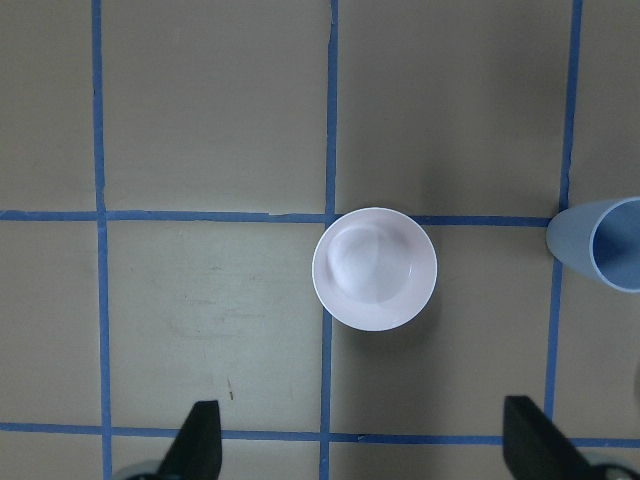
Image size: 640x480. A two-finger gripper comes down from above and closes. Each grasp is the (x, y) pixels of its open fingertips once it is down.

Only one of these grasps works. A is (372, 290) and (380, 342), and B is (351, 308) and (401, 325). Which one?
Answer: A

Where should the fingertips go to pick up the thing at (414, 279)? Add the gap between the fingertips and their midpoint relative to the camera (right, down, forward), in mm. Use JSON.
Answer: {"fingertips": [[401, 251], [434, 234]], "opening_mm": 38, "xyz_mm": [95, 4, 470]}

